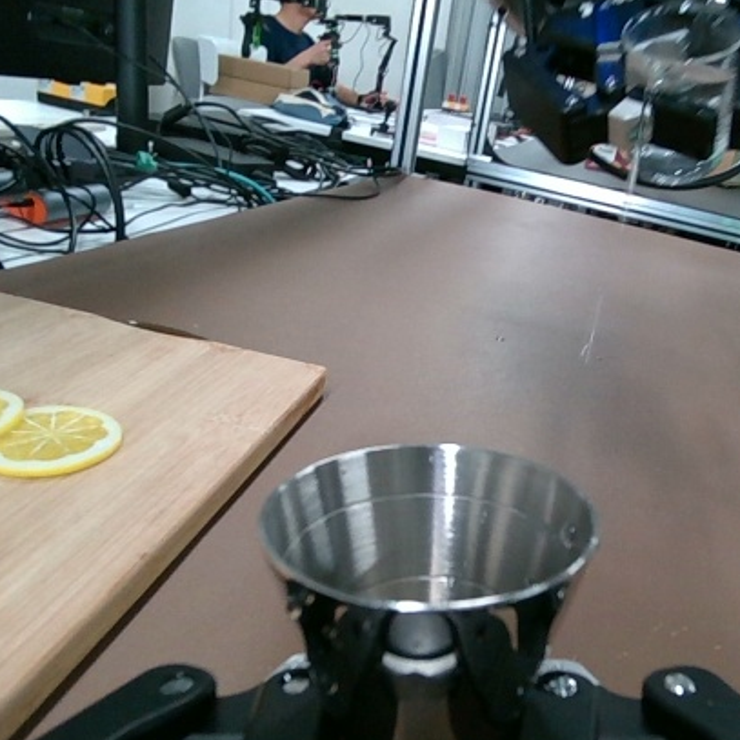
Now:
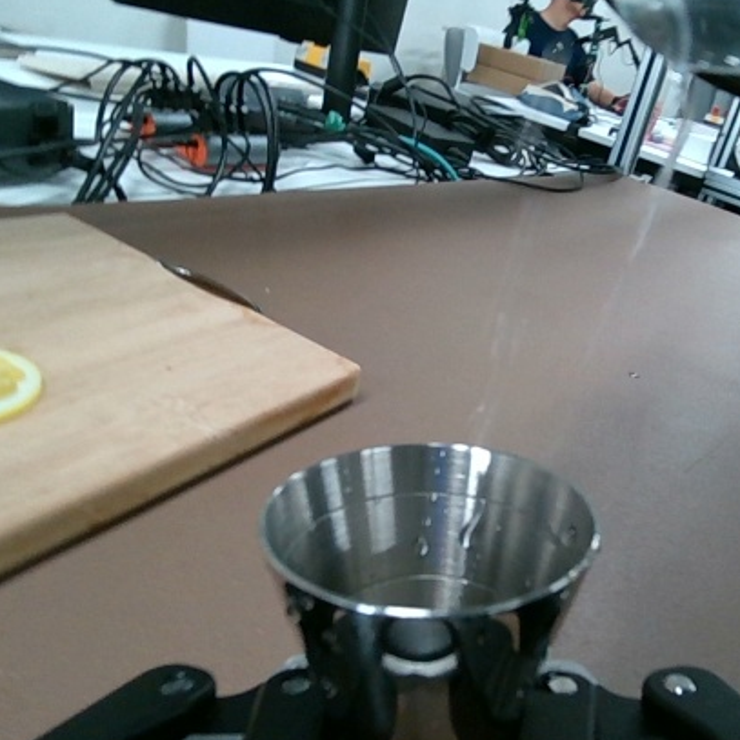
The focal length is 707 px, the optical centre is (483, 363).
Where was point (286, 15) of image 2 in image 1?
[63, 58]
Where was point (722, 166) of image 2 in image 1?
[480, 152]
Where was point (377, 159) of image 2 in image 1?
[193, 191]
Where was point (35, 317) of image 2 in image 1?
[55, 378]
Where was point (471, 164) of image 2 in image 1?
[278, 184]
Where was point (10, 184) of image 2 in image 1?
out of view
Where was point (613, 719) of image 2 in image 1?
on the gripper
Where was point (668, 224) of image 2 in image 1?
[461, 213]
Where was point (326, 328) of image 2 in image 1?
[264, 346]
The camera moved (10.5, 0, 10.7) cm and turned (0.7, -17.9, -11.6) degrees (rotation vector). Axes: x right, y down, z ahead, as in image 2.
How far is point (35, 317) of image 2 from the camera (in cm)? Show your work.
In image 1: (55, 378)
Lens distortion: small
Without the rotation = (55, 378) rotated by (-0.7, 17.9, 11.6) degrees = (319, 329)
Parallax in x = 319 - 35 = 284 px
Pixels from centre = 319 - 483 = -164 px
Depth = (focal length * move right - pixels from centre * move ahead) / parallax = (707 * 10.5 - (-164) * 10.7) / 284 = (7423.5 - (-1754.8)) / 284 = 9178.3 / 284 = 32.3 cm
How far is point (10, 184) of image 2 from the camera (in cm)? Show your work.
In image 1: out of view, so can't triangulate
Depth: about 49.9 cm
